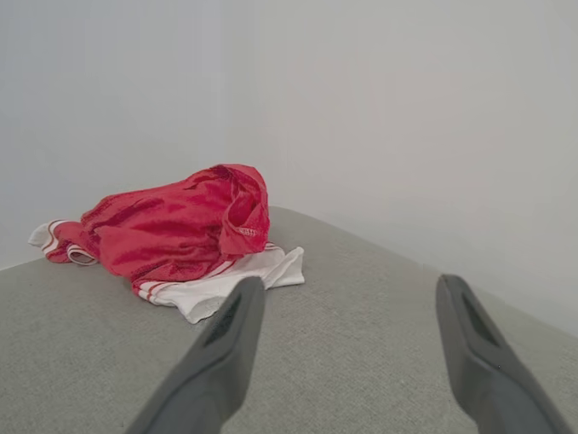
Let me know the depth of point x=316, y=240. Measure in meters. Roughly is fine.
0.53 meters

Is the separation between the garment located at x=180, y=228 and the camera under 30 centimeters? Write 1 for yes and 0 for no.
0

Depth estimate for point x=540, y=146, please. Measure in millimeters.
458 millimeters

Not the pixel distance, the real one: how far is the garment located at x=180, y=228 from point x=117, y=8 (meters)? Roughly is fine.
0.55 meters

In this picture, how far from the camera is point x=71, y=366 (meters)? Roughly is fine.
0.34 meters

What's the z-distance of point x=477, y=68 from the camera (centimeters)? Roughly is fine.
49 centimeters

